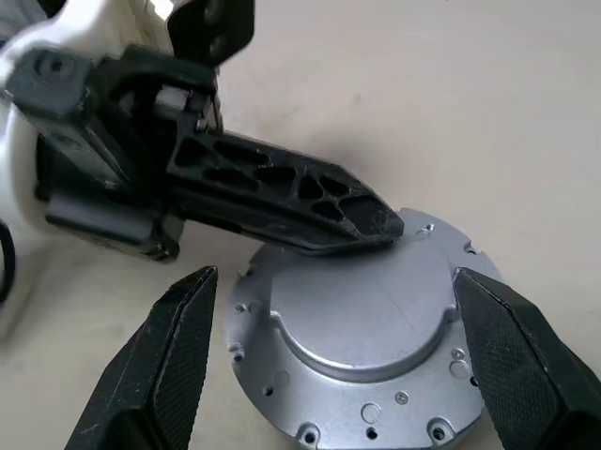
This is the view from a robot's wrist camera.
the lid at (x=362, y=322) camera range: 4 inches
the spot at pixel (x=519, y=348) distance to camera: 3 inches
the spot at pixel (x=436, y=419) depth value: 4 inches
